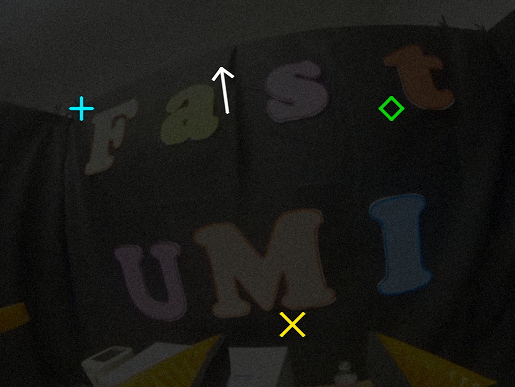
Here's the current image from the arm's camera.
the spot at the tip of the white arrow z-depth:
87.4 centimetres
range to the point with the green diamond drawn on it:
71.3 centimetres
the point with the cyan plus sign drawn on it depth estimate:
106.0 centimetres
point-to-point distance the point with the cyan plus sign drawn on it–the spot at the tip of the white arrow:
71.1 centimetres
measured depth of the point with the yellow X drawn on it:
71.9 centimetres
